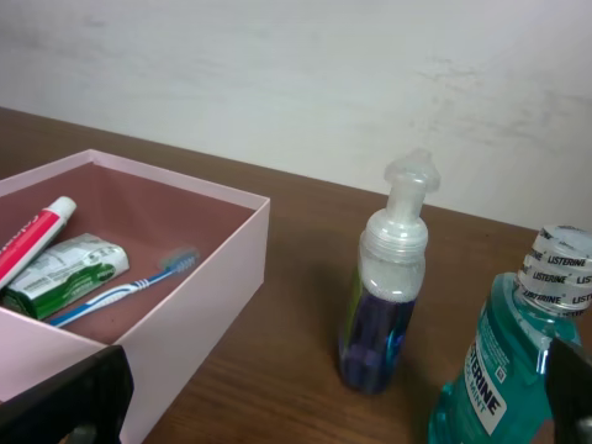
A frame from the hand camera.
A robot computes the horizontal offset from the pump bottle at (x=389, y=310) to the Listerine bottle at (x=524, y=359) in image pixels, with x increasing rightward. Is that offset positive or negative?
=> Positive.
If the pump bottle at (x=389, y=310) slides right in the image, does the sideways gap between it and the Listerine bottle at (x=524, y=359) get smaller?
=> Yes.
